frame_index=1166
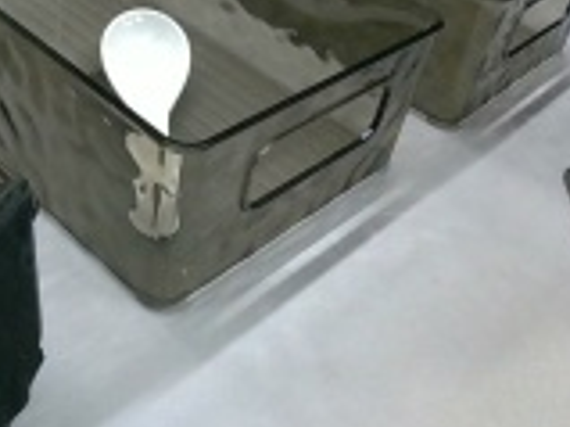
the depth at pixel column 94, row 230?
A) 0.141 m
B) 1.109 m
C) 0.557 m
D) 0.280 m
D
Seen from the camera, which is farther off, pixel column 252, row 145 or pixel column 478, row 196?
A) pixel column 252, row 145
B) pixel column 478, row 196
B
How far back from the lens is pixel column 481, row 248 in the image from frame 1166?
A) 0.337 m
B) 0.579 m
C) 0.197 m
A
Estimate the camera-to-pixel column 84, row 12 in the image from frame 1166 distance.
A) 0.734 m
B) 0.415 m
B
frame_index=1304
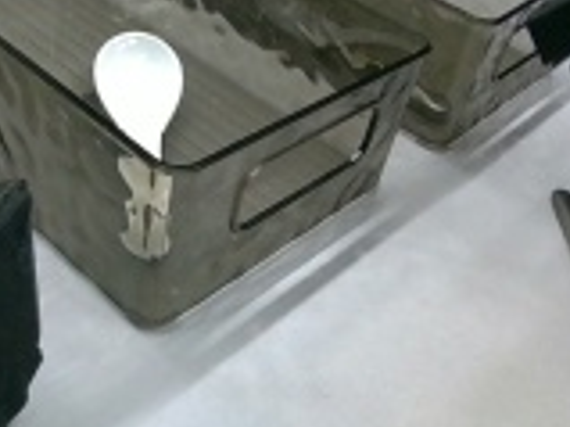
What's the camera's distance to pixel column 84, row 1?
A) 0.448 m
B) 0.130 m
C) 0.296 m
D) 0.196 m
A
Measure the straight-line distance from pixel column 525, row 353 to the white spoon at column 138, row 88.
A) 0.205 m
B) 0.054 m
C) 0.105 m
A
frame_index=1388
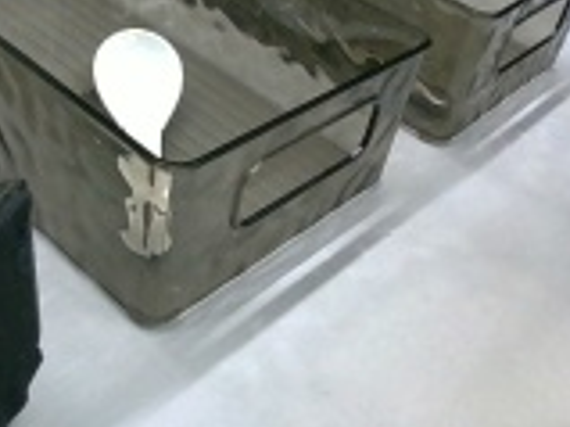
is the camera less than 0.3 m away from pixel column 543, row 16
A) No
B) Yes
A
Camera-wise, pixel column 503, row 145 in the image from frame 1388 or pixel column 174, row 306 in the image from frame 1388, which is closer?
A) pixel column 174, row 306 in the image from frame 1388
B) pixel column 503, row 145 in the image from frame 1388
A
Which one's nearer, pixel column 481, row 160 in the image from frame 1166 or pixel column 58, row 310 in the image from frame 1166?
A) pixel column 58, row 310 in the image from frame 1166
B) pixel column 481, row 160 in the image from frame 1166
A
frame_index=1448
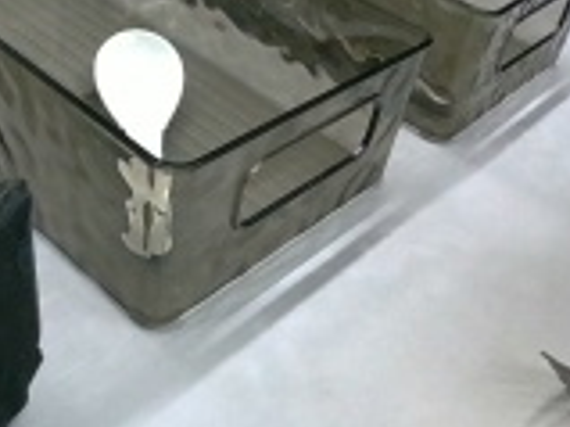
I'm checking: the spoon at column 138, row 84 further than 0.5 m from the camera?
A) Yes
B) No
B
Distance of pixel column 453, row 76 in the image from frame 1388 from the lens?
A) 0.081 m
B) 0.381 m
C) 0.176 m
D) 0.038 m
B
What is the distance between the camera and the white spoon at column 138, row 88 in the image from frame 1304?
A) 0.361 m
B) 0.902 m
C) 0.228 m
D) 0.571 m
A
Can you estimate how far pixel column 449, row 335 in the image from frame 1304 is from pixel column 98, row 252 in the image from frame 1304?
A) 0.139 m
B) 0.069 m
A
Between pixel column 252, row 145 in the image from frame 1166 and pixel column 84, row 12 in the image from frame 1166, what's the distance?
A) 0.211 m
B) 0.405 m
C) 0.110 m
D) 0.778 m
A
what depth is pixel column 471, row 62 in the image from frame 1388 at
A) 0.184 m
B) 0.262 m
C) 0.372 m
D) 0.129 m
C
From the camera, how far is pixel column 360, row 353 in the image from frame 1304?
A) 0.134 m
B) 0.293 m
B
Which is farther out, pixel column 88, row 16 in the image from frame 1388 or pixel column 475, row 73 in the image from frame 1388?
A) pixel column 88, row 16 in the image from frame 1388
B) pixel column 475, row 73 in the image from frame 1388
A
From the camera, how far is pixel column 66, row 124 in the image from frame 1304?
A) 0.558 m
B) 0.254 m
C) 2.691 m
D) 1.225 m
B
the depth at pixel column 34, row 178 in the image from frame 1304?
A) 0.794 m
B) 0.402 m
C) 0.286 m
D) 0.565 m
C
